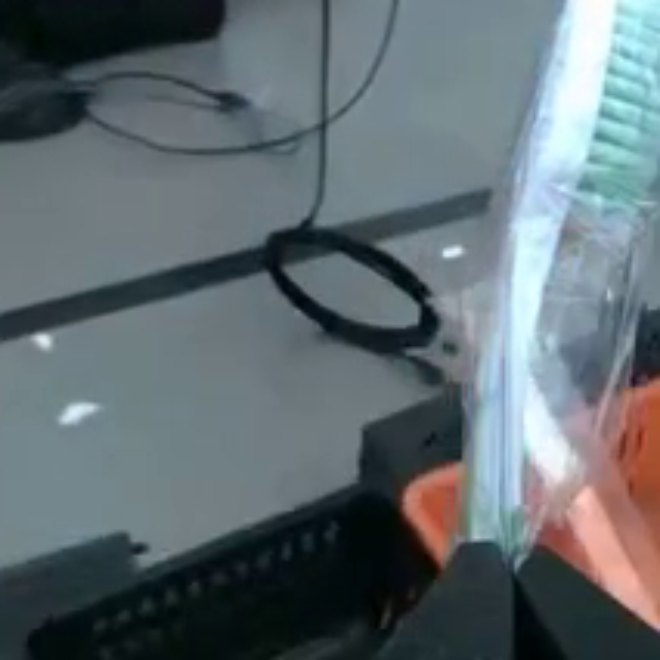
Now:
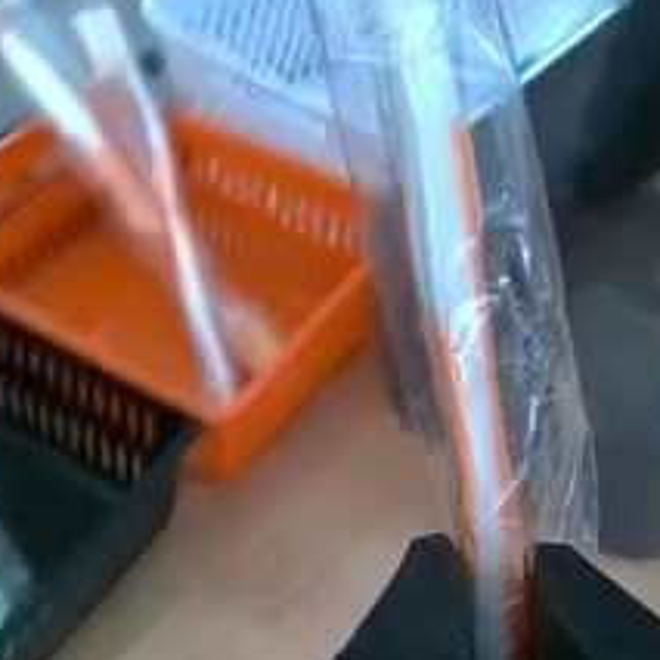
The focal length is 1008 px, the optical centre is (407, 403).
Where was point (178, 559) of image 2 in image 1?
out of view
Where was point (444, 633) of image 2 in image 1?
on the gripper
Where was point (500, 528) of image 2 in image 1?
moved
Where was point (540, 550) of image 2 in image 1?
on the gripper
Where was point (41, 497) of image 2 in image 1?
out of view
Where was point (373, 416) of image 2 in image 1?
out of view
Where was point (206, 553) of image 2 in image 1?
out of view
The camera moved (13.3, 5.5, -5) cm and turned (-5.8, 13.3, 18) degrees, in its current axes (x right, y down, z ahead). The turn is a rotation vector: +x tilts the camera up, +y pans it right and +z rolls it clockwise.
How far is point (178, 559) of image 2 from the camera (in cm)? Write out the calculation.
Match in image 1: out of view, so can't triangulate
Depth ≈ 32.8 cm
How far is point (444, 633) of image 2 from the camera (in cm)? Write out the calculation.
Match in image 1: it moves with the camera, so can't triangulate
Depth ≈ 8.2 cm
